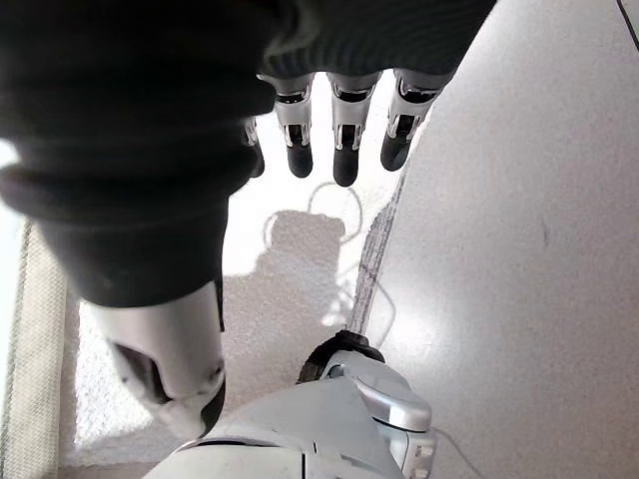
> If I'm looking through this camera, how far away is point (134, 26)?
Roughly 4 cm.
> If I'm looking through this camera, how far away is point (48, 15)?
Roughly 4 cm.
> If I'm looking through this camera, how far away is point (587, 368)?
Roughly 51 cm.
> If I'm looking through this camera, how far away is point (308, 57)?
Roughly 7 cm.
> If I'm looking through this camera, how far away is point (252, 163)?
Roughly 6 cm.
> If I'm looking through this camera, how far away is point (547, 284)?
Roughly 51 cm.
